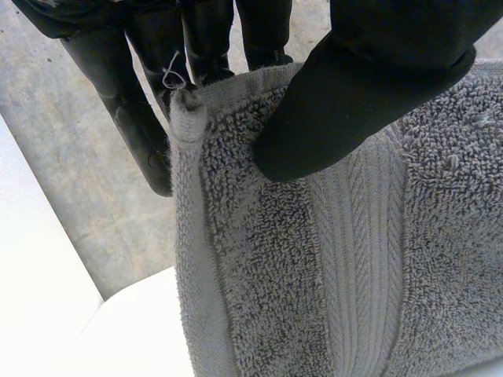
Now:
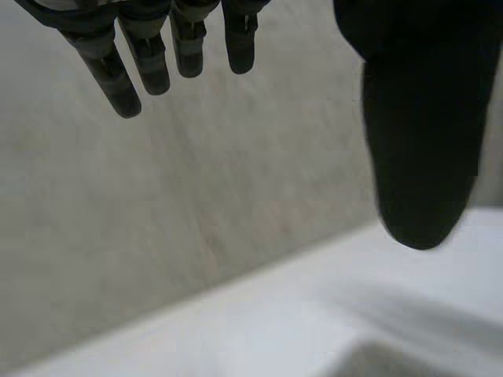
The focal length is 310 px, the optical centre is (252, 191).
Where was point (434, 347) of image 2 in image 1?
out of view
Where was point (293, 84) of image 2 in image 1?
out of view
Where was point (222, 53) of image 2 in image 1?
out of view
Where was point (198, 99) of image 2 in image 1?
out of view
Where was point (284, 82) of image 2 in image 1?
out of view
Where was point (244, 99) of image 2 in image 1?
out of view
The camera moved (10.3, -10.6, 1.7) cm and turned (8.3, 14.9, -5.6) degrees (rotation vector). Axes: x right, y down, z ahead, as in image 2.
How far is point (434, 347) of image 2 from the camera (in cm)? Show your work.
Same point in image 1: out of view, so can't triangulate
Estimated depth ≈ 42.1 cm
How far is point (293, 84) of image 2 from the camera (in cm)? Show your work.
Same point in image 1: out of view, so can't triangulate
Estimated depth ≈ 76.2 cm
